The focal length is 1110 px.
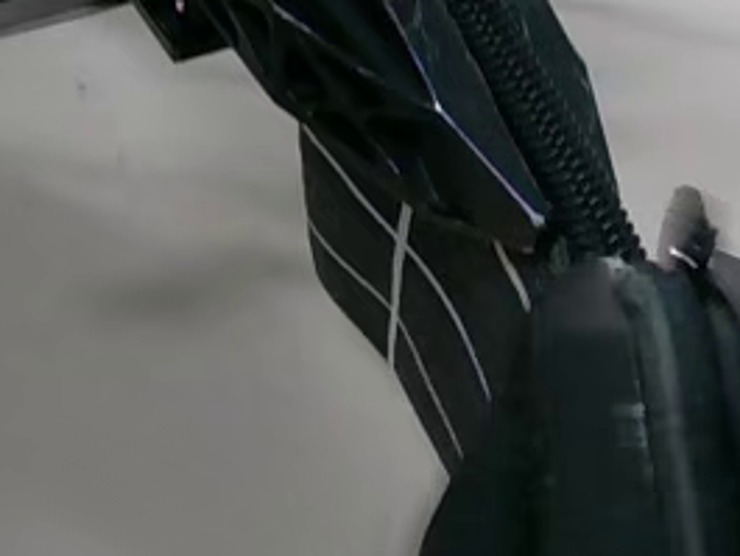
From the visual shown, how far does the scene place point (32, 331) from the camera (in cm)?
25.9

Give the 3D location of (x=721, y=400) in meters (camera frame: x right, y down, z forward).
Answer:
(0.022, 0.008, 0.066)

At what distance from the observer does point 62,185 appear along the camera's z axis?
0.920 ft

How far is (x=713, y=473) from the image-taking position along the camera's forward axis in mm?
62

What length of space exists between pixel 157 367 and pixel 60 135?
0.072 m

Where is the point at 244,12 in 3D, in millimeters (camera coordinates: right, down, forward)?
(-15, -32, 133)

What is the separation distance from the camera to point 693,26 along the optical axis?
340 millimetres

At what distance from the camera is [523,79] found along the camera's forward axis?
10.7 cm

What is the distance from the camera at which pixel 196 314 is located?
0.865 ft

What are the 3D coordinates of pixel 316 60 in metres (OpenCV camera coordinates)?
(-0.005, -0.023, 0.119)

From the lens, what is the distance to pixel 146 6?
15.9 centimetres

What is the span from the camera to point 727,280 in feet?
0.261

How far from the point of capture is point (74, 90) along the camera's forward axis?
297mm
